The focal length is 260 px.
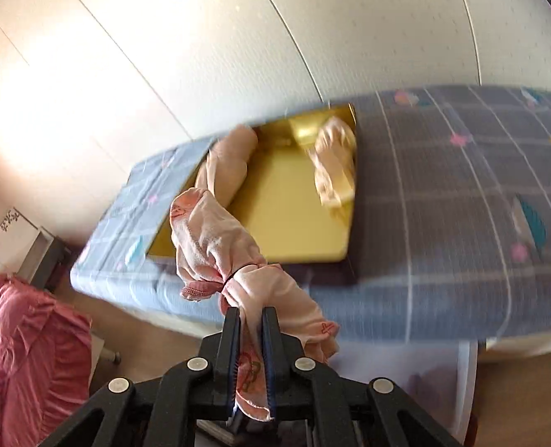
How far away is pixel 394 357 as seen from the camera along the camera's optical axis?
0.185m

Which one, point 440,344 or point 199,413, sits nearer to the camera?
point 199,413

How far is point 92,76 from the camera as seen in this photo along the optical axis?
1.637 feet

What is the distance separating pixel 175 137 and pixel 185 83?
182 mm

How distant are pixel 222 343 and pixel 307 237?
0.211 meters

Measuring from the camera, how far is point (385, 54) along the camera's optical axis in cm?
36.7

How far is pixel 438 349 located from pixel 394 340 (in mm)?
46

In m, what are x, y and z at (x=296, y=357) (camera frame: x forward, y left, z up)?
(0.078, -0.008, -0.046)

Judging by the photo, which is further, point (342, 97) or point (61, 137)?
point (61, 137)

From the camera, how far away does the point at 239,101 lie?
0.531 meters

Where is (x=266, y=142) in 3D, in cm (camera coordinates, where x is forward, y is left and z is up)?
(43.1, 1.3, 14.3)

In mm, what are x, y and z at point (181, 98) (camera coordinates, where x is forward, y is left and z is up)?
(550, 225, 318)

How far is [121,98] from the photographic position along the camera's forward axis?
0.561 m

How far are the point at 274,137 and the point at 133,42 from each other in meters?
0.441

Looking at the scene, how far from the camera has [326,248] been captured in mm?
263

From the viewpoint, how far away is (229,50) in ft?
1.421

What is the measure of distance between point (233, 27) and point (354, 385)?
55.8 centimetres

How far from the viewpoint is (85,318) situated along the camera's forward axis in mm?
607

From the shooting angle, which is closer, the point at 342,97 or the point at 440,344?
the point at 440,344

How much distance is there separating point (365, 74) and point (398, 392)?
514 millimetres

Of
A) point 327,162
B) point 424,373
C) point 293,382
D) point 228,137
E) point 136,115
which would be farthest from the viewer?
point 136,115

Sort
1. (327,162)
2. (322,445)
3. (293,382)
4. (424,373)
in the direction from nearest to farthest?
(322,445) < (293,382) < (424,373) < (327,162)

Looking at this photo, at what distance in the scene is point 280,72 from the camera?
1.500 feet
